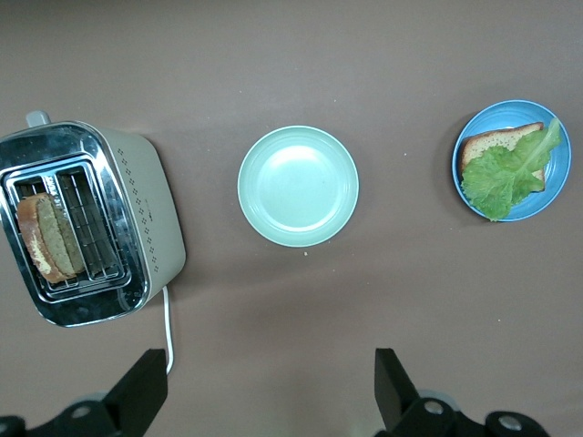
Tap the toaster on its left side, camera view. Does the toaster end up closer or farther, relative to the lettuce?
closer
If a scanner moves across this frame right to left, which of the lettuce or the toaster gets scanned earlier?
the lettuce
